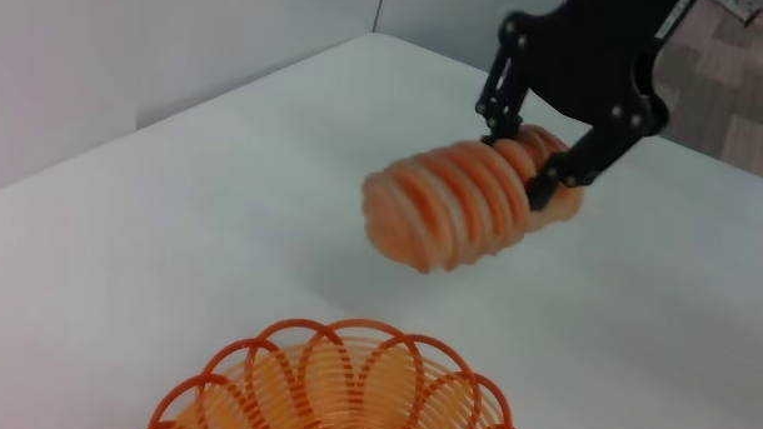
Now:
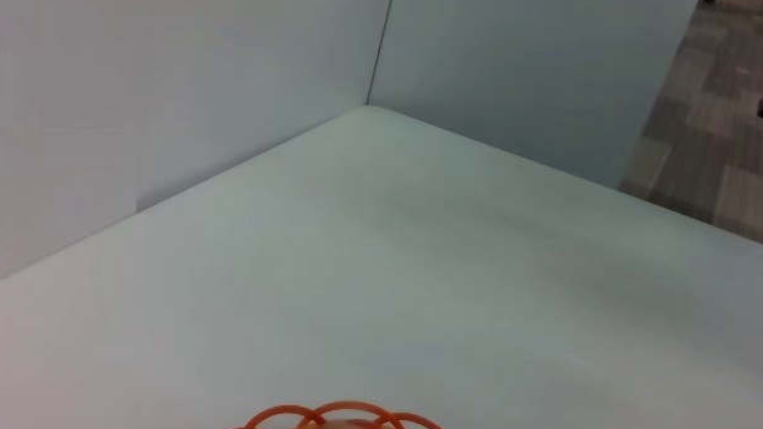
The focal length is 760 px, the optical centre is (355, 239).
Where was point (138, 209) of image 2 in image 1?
[137, 125]
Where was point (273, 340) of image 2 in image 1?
[280, 261]
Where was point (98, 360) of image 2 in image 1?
[100, 274]
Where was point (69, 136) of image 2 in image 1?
[68, 42]
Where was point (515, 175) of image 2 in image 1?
[528, 107]
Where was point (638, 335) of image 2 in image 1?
[652, 267]
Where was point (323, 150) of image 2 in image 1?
[330, 75]
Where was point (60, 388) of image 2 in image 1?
[61, 299]
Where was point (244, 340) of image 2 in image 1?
[250, 260]
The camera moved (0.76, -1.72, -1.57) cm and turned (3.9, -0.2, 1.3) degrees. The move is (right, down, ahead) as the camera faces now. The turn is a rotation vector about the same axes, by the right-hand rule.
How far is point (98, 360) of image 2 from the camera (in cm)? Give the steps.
In image 1: (100, 274)
Lens distortion: small
Without the rotation = (100, 274) rotated by (-3.9, 0.2, -1.3) degrees = (103, 332)
Shift in y = 332 - 360 = -28 px
Pixels from centre = 332 - 239 = 93 px
Depth = (focal length * move down - pixels from centre * move ahead) / shift = (760 * (-1.72) - 93 * (-1.57)) / (-28) = (-1307.2 - (-146.01)) / (-28) = -1161.19 / (-28) = 41.5 cm
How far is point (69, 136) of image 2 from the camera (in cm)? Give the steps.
In image 1: (68, 42)
Lens distortion: small
Without the rotation = (68, 42) rotated by (-3.9, 0.2, -1.3) degrees = (72, 103)
Shift in y = 103 - 136 = -33 px
Pixels from centre = 103 - 239 = -136 px
Depth = (focal length * move down - pixels from centre * move ahead) / shift = (760 * (-1.72) - (-136) * (-1.57)) / (-33) = (-1307.2 - 213.52) / (-33) = -1520.72 / (-33) = 46.1 cm
